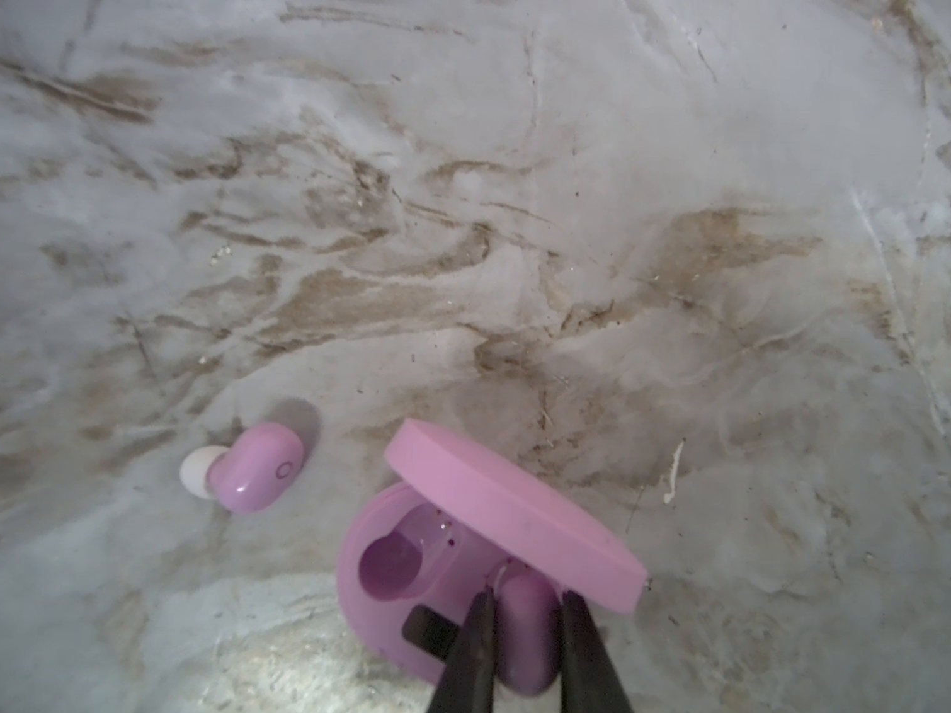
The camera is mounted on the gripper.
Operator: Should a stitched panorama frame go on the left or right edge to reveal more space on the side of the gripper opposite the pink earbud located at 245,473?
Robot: right
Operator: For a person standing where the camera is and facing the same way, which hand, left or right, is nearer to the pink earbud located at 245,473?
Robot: left
